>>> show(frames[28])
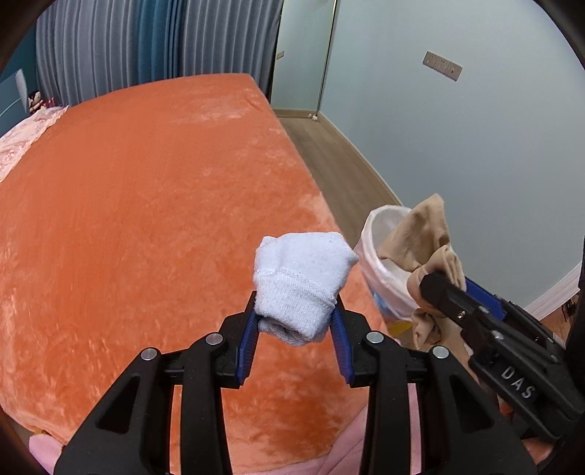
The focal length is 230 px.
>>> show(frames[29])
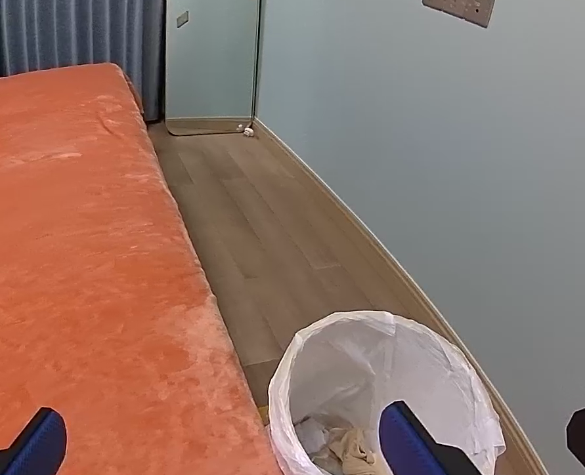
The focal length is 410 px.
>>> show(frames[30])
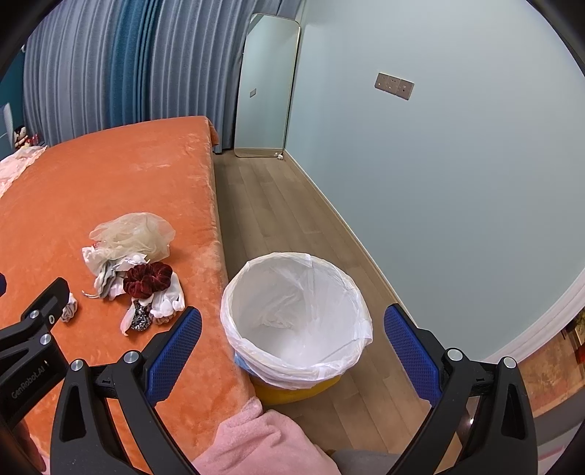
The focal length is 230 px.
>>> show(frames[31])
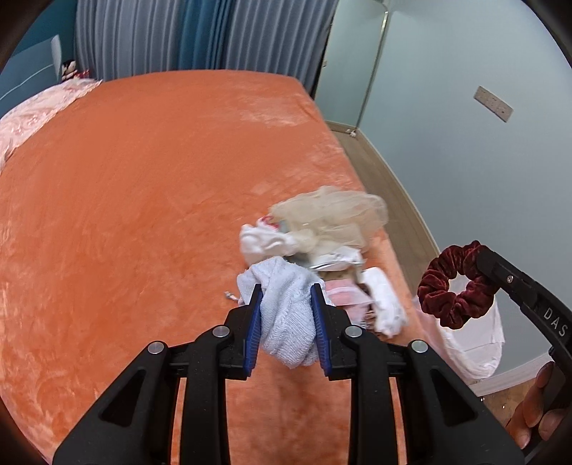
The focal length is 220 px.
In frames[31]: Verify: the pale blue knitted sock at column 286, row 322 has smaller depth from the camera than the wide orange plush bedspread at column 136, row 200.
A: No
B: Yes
B
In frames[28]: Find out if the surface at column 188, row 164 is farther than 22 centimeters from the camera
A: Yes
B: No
A
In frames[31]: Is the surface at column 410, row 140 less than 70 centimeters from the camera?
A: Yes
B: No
B
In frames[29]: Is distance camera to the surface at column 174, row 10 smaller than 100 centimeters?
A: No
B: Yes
A
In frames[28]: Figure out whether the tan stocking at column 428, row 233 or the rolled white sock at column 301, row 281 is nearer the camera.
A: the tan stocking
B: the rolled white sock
B
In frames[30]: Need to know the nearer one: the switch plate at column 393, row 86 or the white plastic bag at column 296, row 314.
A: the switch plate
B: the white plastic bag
B
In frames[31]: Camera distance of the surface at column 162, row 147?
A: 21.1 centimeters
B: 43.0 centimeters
B
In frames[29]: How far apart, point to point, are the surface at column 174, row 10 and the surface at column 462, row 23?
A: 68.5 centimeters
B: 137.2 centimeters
B
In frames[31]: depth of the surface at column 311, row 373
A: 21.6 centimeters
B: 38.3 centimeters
A
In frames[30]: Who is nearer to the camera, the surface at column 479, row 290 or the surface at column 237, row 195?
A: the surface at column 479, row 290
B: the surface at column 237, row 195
A
